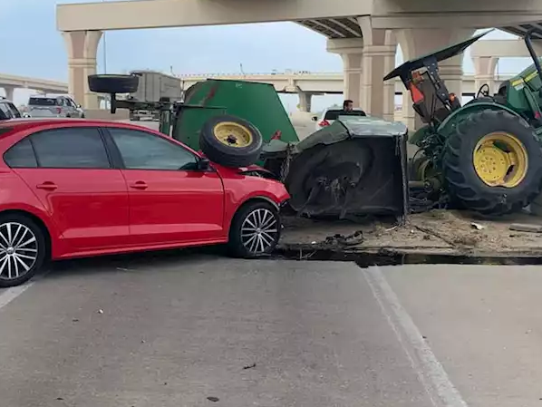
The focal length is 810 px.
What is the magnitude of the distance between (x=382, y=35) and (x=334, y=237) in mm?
35140

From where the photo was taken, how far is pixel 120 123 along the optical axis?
808 centimetres

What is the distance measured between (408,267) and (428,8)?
2570cm

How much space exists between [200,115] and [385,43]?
3172 cm

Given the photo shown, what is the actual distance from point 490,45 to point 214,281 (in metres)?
71.3

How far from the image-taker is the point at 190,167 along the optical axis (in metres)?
8.41

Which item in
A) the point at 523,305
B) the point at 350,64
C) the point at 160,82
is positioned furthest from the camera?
the point at 350,64

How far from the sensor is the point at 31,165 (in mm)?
7287

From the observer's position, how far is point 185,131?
540 inches

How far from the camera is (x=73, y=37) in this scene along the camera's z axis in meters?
49.0

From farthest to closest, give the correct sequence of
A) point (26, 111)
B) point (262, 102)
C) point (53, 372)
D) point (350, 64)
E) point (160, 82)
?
point (350, 64)
point (26, 111)
point (160, 82)
point (262, 102)
point (53, 372)

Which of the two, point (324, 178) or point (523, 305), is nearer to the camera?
point (523, 305)

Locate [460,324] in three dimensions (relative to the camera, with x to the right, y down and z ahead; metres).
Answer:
(1.49, 0.95, 6.44)

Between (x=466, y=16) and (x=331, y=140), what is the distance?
2400 cm

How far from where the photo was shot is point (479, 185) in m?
11.7

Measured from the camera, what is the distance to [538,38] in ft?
197

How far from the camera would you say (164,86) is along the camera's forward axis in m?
21.4

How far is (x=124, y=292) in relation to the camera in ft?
23.6

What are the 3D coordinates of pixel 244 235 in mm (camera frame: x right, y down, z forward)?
(-297, 343, 8841)

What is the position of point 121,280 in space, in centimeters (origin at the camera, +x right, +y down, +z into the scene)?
(-142, 73, 765)

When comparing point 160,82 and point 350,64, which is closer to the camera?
point 160,82

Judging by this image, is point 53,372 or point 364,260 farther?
point 364,260

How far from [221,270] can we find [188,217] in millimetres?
646
